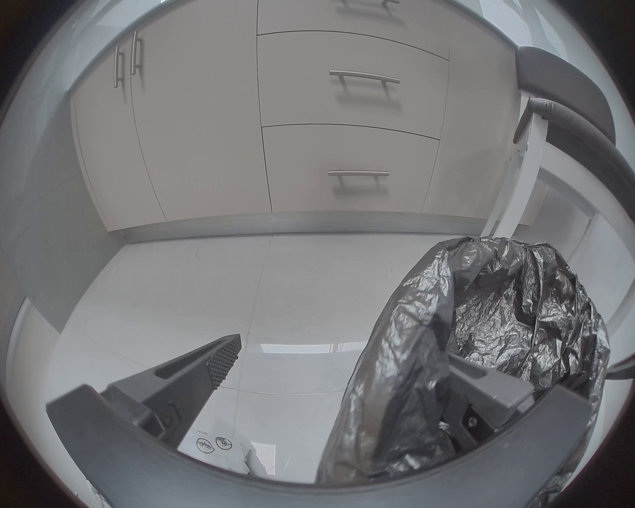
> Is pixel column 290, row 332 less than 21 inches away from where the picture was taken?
yes
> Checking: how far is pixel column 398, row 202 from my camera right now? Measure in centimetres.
Somewhere near 45.8 centimetres.
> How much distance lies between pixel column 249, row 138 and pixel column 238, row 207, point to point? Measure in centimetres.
Roughly 19.0 centimetres.
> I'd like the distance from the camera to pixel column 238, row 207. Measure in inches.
It's 17.7 inches away.
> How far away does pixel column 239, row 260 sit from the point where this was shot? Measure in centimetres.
That's 47.2 centimetres.
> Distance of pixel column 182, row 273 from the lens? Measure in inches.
I'd estimate 16.8 inches.
